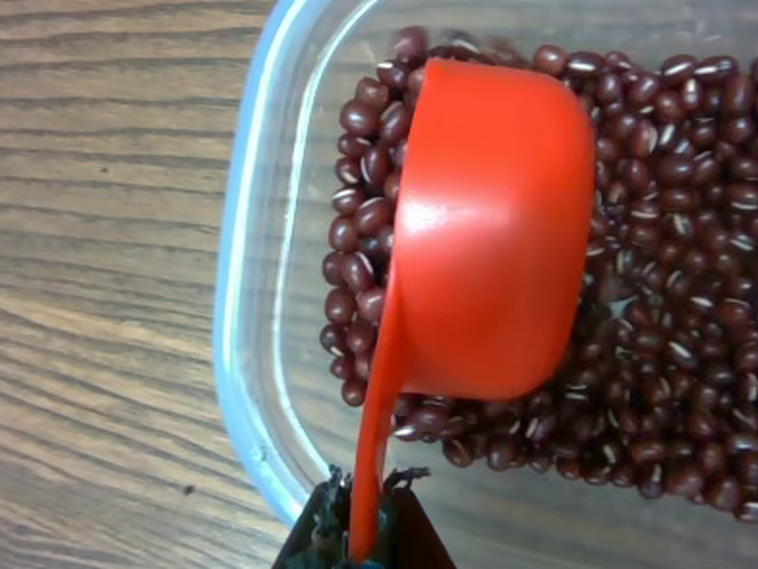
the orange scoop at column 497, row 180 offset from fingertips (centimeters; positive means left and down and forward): (-1.7, -4.7, 1.9)
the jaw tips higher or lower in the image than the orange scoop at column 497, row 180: lower
